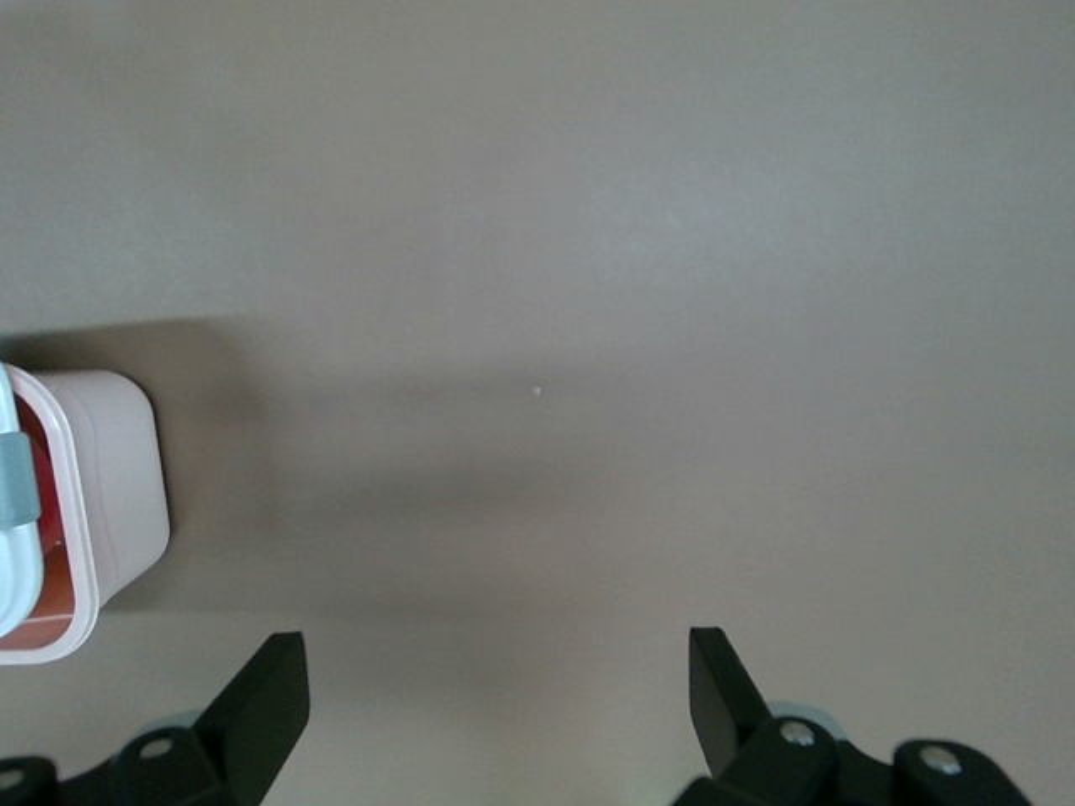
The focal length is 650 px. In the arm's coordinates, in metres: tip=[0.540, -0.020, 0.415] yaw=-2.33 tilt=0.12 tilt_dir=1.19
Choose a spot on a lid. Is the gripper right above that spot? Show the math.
Lid: at (20, 504)
Where the gripper would land: (577, 398)
Error right in the picture ≈ -0.374 m
Error up in the picture ≈ -0.050 m
Picture right, in the arm's axes = (cos(yaw), sin(yaw)) = (cos(-2.33), sin(-2.33)) = (-0.688, -0.725)
Picture up, in the arm's axes = (-sin(yaw), cos(yaw)) = (0.725, -0.688)
Move = error right × picture right + error up × picture up = -0.374 × (-0.688, -0.725) + (-0.050) × (0.725, -0.688) = (0.221, 0.306) m
New position = tip + move = (0.540, -0.020) + (0.221, 0.306) = (0.761, 0.286) m
Length of the move = √(0.221² + 0.306²) = 0.377 m
Lined up (within 0.02 m)? 0.377 ≥ 0.02, so no
